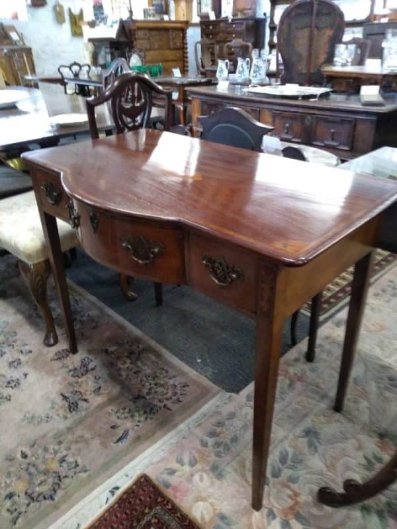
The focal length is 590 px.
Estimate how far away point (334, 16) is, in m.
3.08
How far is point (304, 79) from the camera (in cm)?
336.5
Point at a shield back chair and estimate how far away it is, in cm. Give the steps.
Position in the image: (132, 118)
Endpoints: (130, 72), (135, 298)
Span in pixels = √((135 − 130)² + (298 − 72)²) = 226 px
Actual span ≈ 91.9 cm
Distance = focal length × actual span / span in pixels = 590 × 91.9 / 226 = 239.9 cm
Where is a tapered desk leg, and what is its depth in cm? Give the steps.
Position in the image: (266, 380)
Endpoints: (256, 509), (274, 273)
Span in pixels = √((274 − 256)² + (509 − 273)²) = 237 px
Actual span ≈ 62.1 cm
Distance = focal length × actual span / span in pixels = 590 × 62.1 / 237 = 154.6 cm
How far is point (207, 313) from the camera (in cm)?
252.2
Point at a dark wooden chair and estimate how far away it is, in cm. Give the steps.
Position in the image: (252, 140)
Endpoints: (230, 106), (313, 356)
Span in pixels = √((313 − 230)² + (356 − 106)²) = 263 px
Actual span ≈ 97.8 cm
Distance = focal length × actual span / span in pixels = 590 × 97.8 / 263 = 219.4 cm
